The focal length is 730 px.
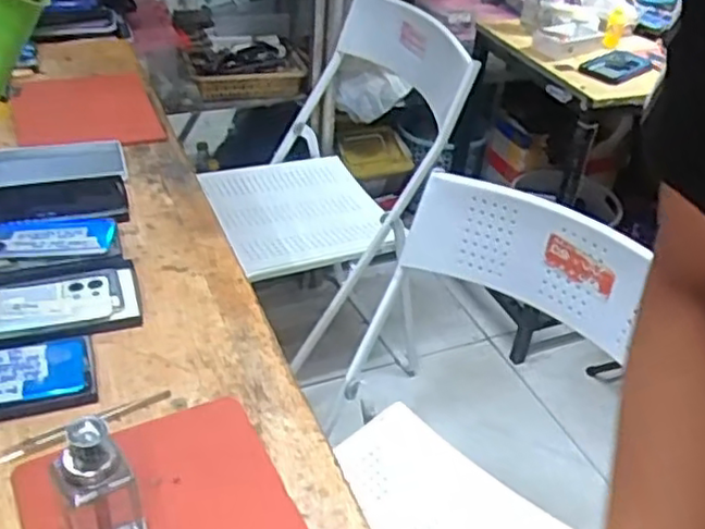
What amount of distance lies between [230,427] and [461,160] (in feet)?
4.25

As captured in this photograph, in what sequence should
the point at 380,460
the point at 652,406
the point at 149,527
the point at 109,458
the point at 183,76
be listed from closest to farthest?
the point at 652,406 < the point at 109,458 < the point at 149,527 < the point at 380,460 < the point at 183,76

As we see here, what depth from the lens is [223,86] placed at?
4.822 ft

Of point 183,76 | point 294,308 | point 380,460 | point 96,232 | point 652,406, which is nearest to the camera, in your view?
point 652,406

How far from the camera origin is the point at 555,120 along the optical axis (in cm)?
178.6

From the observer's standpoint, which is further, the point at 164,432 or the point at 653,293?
the point at 164,432

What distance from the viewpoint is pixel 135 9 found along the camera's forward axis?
1329mm

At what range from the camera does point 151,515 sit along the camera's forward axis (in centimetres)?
59.5

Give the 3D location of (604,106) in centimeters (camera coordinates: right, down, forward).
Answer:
(46.9, -29.5, 134.2)

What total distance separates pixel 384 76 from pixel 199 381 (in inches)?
39.12

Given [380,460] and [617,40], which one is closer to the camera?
[380,460]

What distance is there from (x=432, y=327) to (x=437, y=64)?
2.357 feet

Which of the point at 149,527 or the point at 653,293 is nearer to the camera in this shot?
the point at 653,293

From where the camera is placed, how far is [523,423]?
160.3 cm

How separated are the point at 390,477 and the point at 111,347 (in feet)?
1.45

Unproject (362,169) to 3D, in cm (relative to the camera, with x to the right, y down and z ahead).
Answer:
(2.5, -22.7, 174.6)

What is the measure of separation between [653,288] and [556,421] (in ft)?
4.30

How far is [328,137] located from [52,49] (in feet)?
2.10

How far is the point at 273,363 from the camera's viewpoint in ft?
2.46

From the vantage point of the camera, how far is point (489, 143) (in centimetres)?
184.7

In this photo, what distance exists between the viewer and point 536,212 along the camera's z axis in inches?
34.22

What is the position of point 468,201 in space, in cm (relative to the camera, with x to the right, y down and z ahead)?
(14.5, -7.8, 91.0)

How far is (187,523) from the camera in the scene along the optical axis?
600 mm
